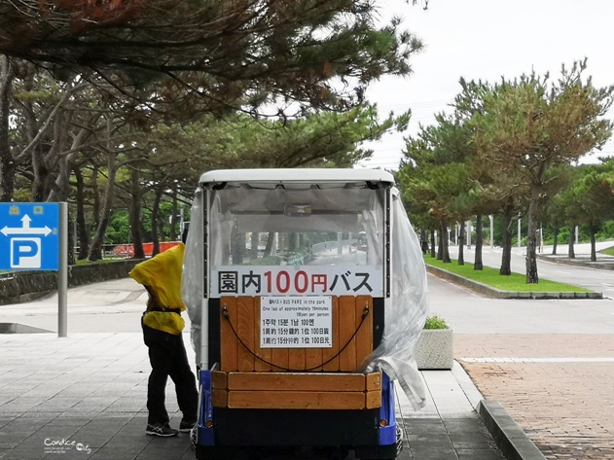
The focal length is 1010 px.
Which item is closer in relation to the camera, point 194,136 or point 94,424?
point 94,424

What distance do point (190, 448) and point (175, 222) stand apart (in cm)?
6752

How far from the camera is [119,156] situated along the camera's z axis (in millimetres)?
50284

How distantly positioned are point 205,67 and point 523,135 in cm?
2502

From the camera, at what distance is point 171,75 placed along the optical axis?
8.91 m

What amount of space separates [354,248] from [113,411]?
3.94 m

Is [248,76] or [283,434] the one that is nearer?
[283,434]

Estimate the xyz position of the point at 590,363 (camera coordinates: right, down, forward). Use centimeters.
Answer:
(378, 178, 1342)

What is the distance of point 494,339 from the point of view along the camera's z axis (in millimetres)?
16740

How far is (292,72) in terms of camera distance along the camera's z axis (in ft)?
30.1

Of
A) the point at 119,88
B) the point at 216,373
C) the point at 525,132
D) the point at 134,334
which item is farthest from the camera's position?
the point at 525,132

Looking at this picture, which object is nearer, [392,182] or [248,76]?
[392,182]

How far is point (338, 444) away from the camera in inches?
262

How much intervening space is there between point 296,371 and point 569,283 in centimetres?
3165

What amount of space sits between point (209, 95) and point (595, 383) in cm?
558

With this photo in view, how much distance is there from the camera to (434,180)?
45.0 metres

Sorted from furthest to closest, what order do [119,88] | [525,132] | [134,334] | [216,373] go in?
[525,132] → [134,334] → [119,88] → [216,373]

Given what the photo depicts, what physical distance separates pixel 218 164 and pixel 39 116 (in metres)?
7.65

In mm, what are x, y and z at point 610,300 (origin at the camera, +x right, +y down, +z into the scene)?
(8190, 1916, 27118)

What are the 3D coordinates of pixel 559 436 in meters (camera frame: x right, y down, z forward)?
(2.13, 1.74, 8.47)

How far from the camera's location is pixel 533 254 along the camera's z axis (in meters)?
32.1

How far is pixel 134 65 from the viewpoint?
8.75 metres

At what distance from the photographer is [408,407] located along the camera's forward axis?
9979 millimetres
